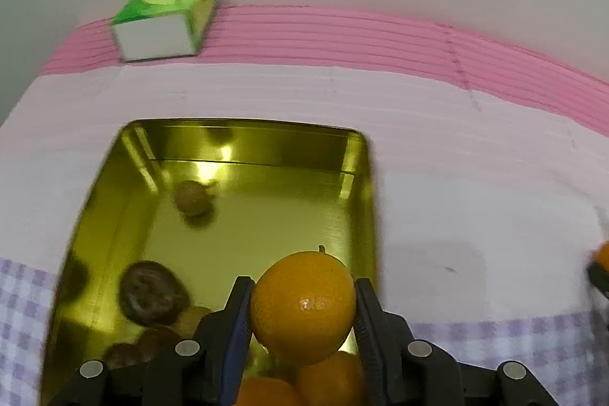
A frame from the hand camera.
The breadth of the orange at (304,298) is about 0.034 m.
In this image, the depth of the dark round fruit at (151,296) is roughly 0.168 m.
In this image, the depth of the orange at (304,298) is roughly 0.095 m.
